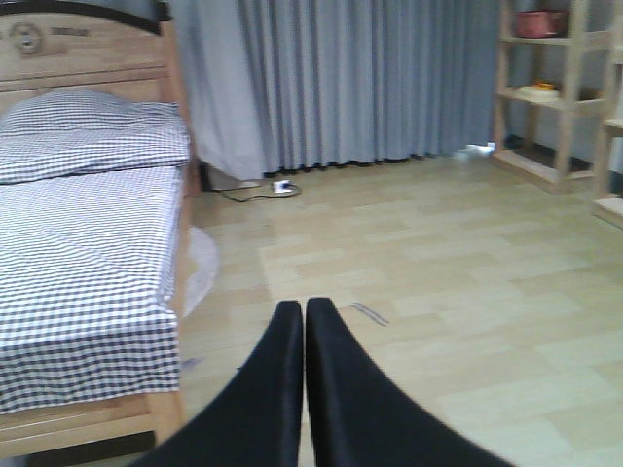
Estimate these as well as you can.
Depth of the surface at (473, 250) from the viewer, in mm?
2146mm.
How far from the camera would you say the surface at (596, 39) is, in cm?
243.0cm.
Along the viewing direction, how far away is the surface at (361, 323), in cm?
169.9cm.
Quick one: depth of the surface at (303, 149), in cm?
330.8cm.
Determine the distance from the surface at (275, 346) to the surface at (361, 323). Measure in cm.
166.1cm.
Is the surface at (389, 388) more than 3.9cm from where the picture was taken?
Yes.
